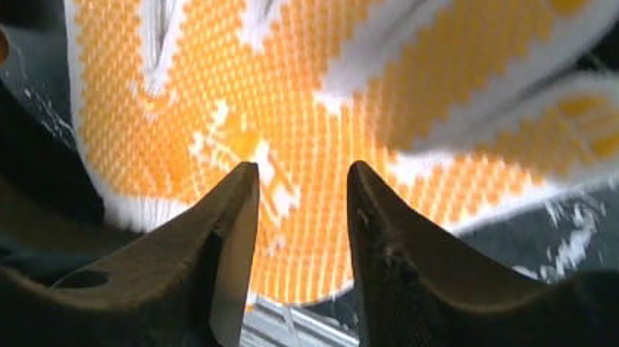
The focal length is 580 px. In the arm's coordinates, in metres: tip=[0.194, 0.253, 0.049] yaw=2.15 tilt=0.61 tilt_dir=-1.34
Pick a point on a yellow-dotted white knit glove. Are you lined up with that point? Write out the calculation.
Yellow-dotted white knit glove: pixel (362, 11)
Spot straight below the gripper: (343, 129)
Offset right in the image ≈ 0.002 m
Offset up in the image ≈ 0.038 m
Image right, in the arm's axes = (cos(yaw), sin(yaw)) = (cos(2.15), sin(2.15)) = (-0.547, 0.837)
Image up, in the arm's axes = (-sin(yaw), cos(yaw)) = (-0.837, -0.547)
Move = offset right * image right + offset up * image up = 0.002 * (-0.547, 0.837) + 0.038 * (-0.837, -0.547) = (-0.033, -0.019) m
Goal = tip + move = (0.194, 0.253) + (-0.033, -0.019) = (0.161, 0.234) m
Length of the move = sqrt((-0.033)^2 + (-0.019)^2) = 0.038 m
Lined up (within 0.02 m)? 0.038 >= 0.02, so no
